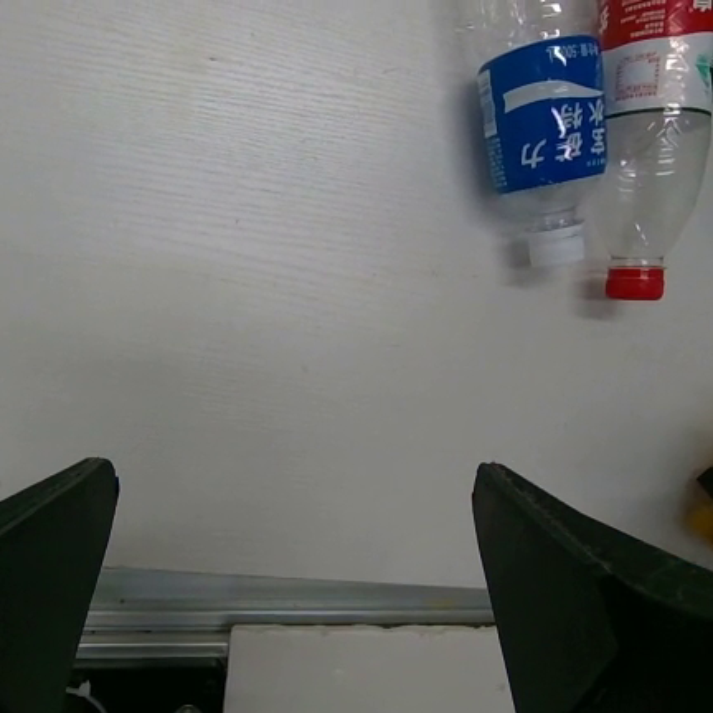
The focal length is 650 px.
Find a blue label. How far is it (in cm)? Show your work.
Location: (542, 89)
Edges: (534, 46), (558, 182)
Span in pixels = sqrt((558 - 534)^2 + (182 - 46)^2) = 138 px
Real span: about 6.8 cm
Distance from the camera = focal length * real span / span in pixels = 650 * 6.8 / 138 = 32.0 cm
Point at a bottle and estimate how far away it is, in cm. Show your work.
Location: (662, 42)
Edges: (611, 149), (709, 150)
Span in pixels = sqrt((709 - 611)^2 + (150 - 149)^2) = 98 px
Real span: about 5.2 cm
Distance from the camera = focal length * real span / span in pixels = 650 * 5.2 / 98 = 34.5 cm
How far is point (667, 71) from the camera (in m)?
0.336
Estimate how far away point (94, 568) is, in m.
0.140
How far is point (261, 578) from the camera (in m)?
0.407
